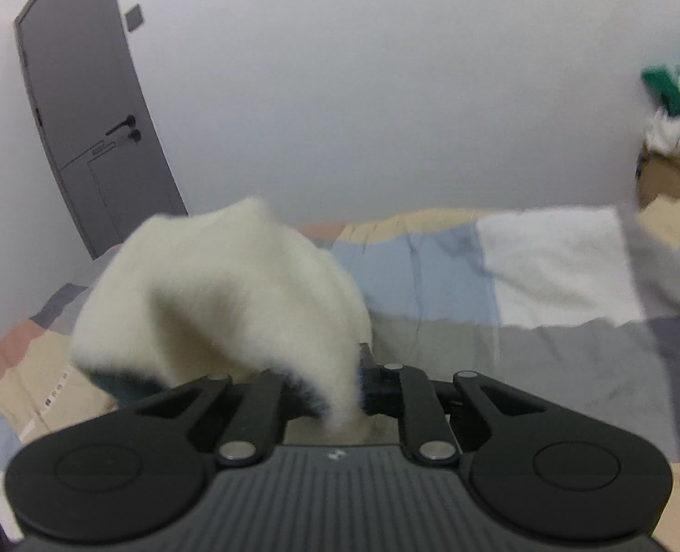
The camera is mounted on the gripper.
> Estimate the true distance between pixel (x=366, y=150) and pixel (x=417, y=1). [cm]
50.4 centimeters.
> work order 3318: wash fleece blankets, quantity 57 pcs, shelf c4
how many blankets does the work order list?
57 pcs
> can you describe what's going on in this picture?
a black gripper is holding a fluffy cream-coloured piece of fabric above a bed with a colour-block cover in blue, grey, white and beige. behind it there's a plain pale wall, with a grey door off to the left.
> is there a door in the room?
yes, there's a grey one at the upper left.
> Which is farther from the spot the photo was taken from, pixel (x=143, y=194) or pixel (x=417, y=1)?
Pixel (x=143, y=194).
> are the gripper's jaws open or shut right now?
they look closed, pinching the cream fabric between them.
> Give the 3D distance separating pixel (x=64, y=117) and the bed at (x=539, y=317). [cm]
204.9 centimeters.
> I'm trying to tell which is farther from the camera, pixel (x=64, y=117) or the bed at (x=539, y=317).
Pixel (x=64, y=117).
